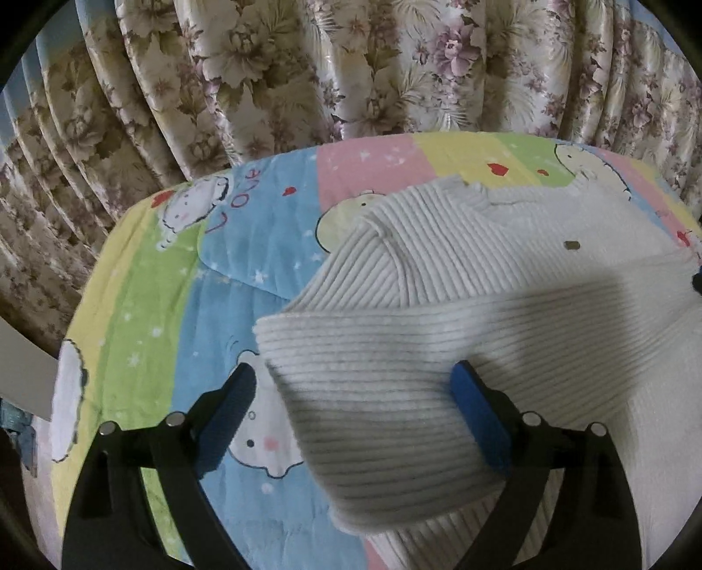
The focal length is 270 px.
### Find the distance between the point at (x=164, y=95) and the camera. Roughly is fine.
about 32 centimetres

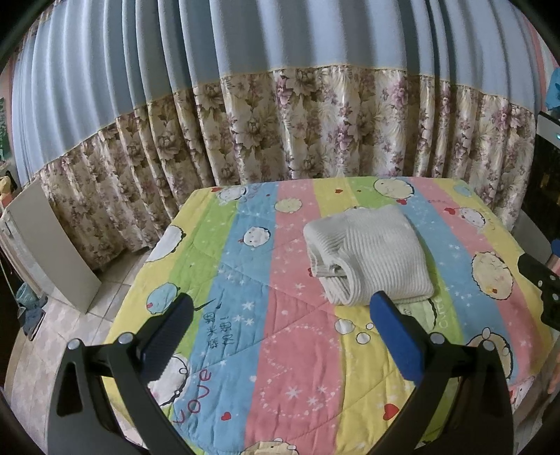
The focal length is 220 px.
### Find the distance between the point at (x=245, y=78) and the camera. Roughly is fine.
about 68 centimetres

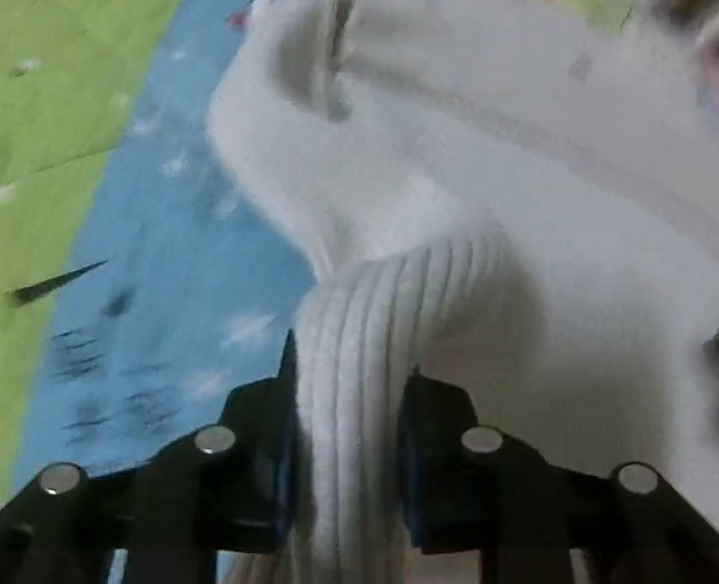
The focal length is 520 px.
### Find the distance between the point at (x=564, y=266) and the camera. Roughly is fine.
about 28 centimetres

